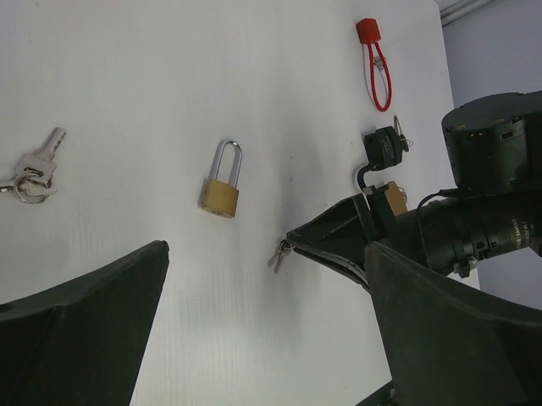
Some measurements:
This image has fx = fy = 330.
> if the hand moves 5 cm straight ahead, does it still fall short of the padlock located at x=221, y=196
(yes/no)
Yes
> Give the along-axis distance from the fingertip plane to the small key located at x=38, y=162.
7.1 cm
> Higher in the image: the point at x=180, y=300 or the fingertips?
The fingertips
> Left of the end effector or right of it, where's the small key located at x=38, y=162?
Left
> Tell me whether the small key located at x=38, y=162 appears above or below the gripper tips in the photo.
Above
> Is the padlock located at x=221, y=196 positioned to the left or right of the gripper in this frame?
Left
